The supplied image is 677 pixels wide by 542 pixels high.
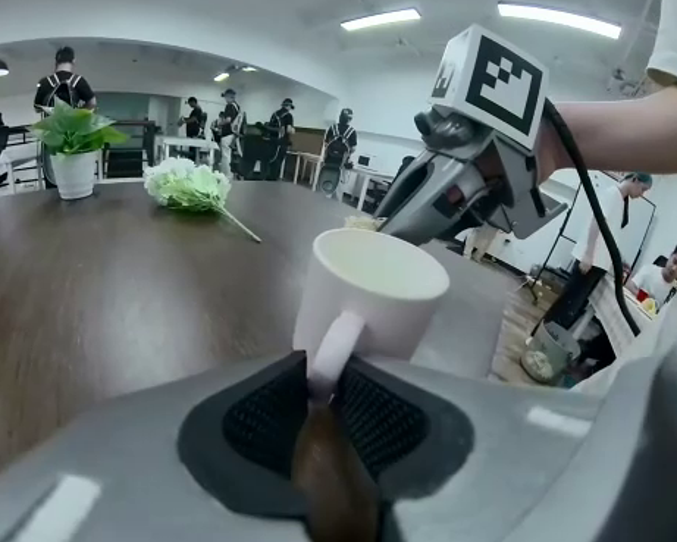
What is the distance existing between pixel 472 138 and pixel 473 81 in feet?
0.13

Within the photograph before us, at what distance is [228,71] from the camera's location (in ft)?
10.14

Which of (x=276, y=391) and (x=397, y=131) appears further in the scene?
(x=397, y=131)

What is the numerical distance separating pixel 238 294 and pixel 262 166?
3.13 m

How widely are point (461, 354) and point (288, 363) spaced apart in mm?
185

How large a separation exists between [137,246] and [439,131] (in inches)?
13.88

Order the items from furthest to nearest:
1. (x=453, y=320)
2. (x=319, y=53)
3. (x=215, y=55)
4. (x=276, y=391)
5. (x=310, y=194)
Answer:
(x=319, y=53)
(x=215, y=55)
(x=310, y=194)
(x=453, y=320)
(x=276, y=391)

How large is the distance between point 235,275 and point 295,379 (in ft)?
0.56

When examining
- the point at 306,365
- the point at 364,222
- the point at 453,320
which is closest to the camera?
the point at 306,365

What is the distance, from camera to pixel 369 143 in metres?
3.72

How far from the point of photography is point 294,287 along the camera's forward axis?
24.0 cm

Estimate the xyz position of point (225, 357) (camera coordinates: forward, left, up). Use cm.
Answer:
(14.3, 7.9, -6.4)

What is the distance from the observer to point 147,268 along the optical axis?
192mm

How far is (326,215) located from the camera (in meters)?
0.52

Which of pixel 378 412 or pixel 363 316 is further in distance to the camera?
pixel 363 316

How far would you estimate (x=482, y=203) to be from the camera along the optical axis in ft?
0.57

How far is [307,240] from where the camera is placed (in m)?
0.36

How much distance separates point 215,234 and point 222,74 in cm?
523.3

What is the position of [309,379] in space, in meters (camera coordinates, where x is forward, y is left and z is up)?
(0.103, 0.013, -0.053)

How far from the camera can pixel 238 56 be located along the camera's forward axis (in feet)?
7.33

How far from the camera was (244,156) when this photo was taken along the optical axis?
256.7 cm

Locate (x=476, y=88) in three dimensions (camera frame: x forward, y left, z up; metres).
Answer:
(0.096, -0.086, 0.105)

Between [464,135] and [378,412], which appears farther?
[464,135]
